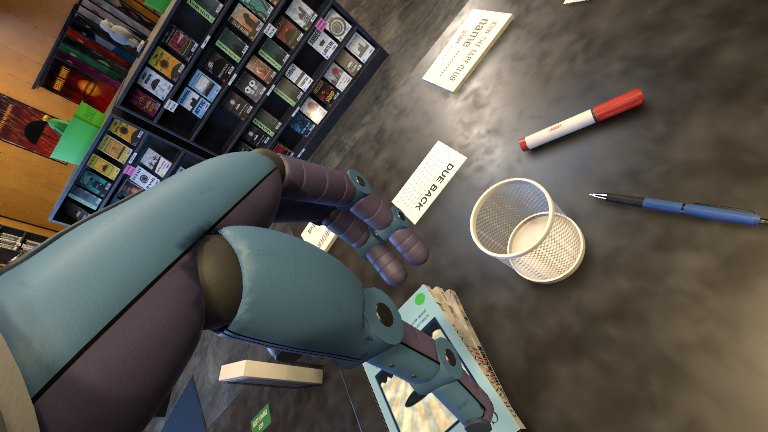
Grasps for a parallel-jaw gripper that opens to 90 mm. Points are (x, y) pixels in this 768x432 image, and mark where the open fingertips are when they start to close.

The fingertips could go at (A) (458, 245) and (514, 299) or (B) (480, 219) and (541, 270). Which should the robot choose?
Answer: B

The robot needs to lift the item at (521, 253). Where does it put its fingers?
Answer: [[490, 259], [553, 194]]

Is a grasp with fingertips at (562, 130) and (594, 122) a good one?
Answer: No

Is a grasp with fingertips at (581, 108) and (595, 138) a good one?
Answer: Yes

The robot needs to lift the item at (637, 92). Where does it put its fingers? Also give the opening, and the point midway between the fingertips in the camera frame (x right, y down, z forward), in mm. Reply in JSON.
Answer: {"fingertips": [[577, 110], [583, 141]], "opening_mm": 48, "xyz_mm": [235, -108, 437]}

